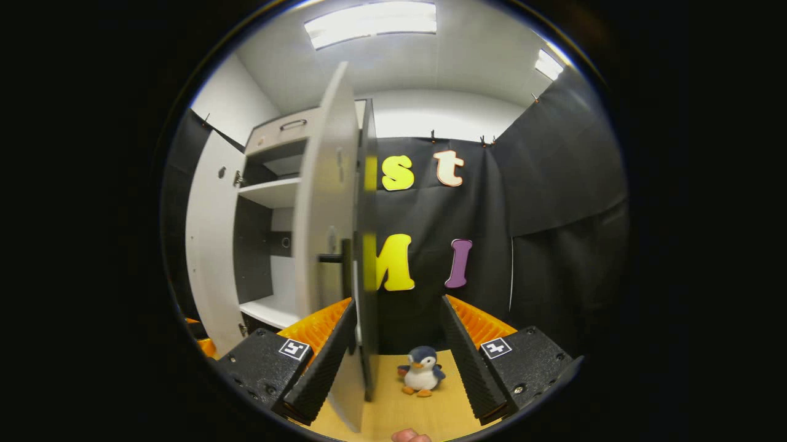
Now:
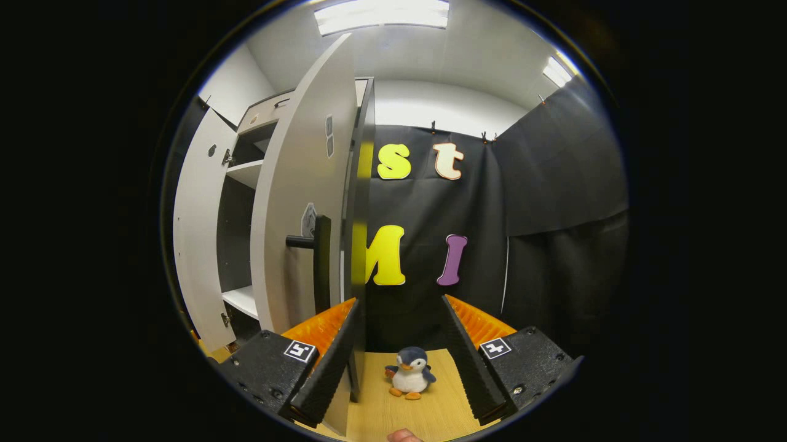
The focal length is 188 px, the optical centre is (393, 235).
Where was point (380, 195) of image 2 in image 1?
[386, 206]
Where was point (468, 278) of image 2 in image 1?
[475, 279]
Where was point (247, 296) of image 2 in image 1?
[267, 307]
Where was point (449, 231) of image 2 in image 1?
[454, 235]
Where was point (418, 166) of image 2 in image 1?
[421, 176]
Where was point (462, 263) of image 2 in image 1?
[468, 265]
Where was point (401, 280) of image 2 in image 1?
[410, 285]
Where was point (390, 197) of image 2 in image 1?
[395, 208]
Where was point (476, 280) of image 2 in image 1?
[484, 281]
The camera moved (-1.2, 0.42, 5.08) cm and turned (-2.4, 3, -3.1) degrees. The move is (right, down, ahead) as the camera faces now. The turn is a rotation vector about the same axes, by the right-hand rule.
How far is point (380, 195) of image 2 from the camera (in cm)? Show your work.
In image 1: (386, 206)
Lens distortion: small
Without the rotation = (386, 206) rotated by (2.4, -3, 3.1) degrees = (378, 197)
Parallax in x = 378 - 380 = -2 px, too small to triangulate
Depth ≈ 94.6 cm
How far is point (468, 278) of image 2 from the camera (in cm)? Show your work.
In image 1: (475, 279)
Lens distortion: too large to triangulate
Depth ≈ 100.7 cm
